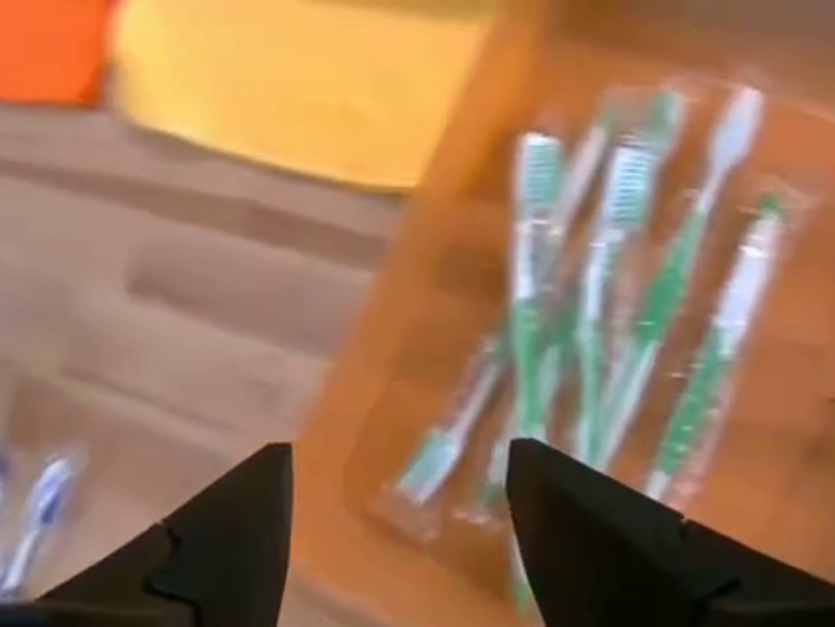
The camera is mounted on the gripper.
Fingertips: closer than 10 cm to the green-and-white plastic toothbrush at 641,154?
No
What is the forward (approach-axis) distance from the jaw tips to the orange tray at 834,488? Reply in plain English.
11.5 cm forward.
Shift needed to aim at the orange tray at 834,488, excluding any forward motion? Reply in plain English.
Adjust 17.7 cm to the right and 7.9 cm down.
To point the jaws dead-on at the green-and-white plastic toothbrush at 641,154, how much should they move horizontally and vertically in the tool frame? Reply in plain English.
In the gripper's frame, pointing the fingers straight at the green-and-white plastic toothbrush at 641,154 calls for a shift of 10.2 cm to the right and 4.2 cm up.
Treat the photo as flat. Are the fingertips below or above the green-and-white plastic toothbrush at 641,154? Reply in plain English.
The fingertips appear below the green-and-white plastic toothbrush at 641,154 in the photo.
